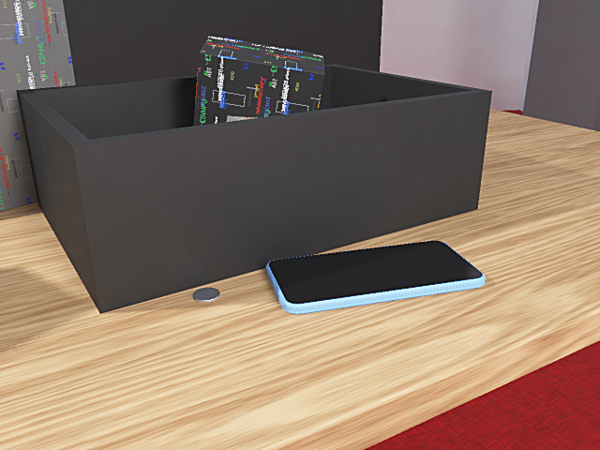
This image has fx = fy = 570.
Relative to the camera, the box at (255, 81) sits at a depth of 54 centimeters.
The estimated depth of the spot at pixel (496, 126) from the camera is 94 centimeters.
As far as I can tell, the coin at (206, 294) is 42 centimeters from the camera.
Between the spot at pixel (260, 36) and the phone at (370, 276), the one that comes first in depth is the phone at (370, 276).
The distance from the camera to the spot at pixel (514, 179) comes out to 67 centimeters.
